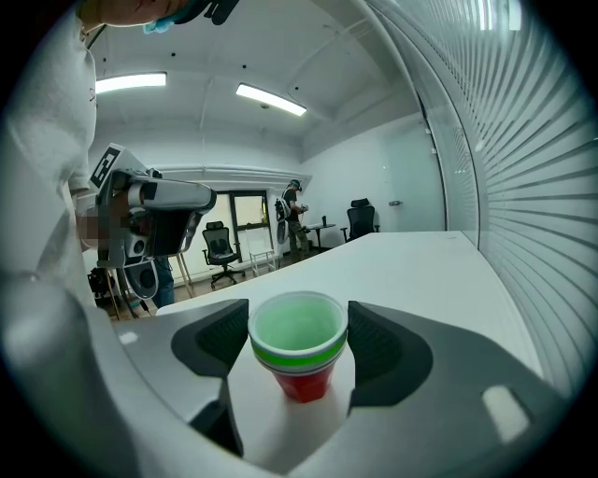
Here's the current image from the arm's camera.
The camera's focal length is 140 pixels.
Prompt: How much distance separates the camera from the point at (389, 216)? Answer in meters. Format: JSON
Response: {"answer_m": 2.41}

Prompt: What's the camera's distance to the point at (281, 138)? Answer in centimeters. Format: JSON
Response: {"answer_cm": 360}

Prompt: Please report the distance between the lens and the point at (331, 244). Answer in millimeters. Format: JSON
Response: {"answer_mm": 3673}

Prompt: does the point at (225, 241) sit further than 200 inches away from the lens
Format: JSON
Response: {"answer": false}

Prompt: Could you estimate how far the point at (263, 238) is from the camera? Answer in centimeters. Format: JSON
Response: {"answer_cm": 308}

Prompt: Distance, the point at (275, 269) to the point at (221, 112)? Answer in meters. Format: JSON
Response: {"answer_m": 3.59}

